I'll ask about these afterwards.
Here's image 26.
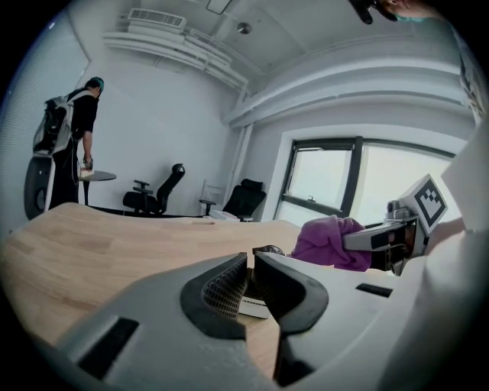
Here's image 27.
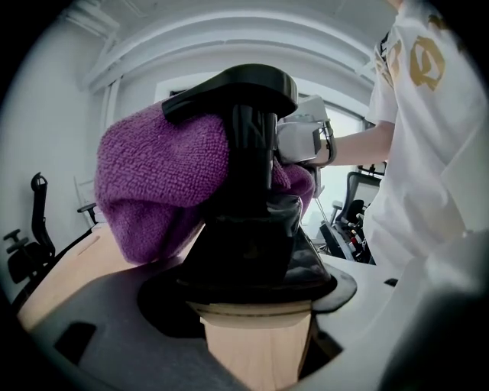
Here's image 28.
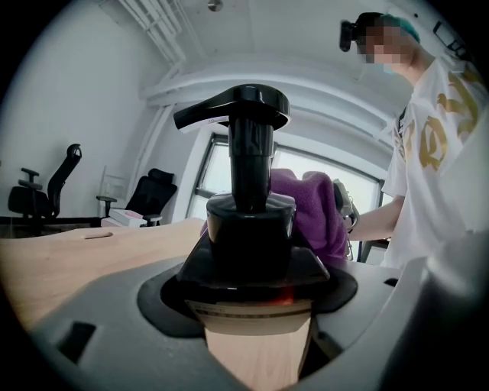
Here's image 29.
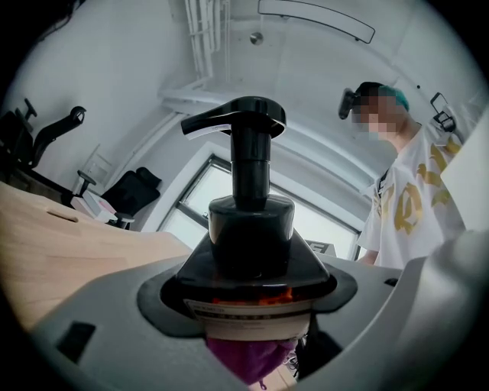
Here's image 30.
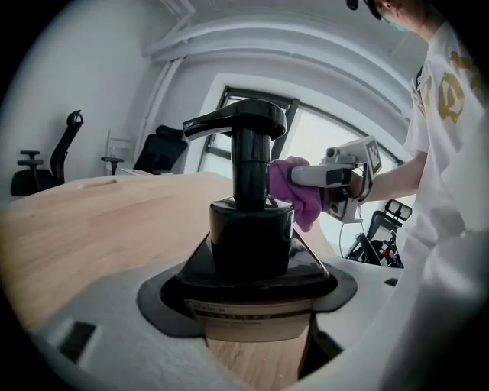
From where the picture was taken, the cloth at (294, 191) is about 0.16m away.
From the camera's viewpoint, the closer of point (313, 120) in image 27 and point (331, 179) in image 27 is point (313, 120) in image 27.
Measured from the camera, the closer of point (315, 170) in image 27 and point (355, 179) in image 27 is point (315, 170) in image 27.
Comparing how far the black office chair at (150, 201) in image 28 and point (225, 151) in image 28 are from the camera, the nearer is the black office chair at (150, 201) in image 28.
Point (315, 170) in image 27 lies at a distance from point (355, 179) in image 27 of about 1.60m.
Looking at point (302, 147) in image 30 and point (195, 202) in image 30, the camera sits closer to point (195, 202) in image 30.
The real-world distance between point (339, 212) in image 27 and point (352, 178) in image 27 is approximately 0.56m.
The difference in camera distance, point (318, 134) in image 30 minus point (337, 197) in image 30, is 0.95m.
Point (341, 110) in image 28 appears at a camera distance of 0.74m.
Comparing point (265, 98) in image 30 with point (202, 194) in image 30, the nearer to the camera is point (202, 194) in image 30.
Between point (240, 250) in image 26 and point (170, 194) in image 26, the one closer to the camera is point (240, 250) in image 26.
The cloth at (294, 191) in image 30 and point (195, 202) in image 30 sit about 0.27m from each other.
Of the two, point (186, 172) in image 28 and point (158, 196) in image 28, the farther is point (186, 172) in image 28.
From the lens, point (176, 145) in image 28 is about 1.34m away.
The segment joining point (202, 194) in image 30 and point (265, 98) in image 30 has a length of 1.43m.
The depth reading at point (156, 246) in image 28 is 0.34m.
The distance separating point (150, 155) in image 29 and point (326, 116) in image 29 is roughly 2.36m.
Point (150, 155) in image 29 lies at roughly 1.31m from the camera.
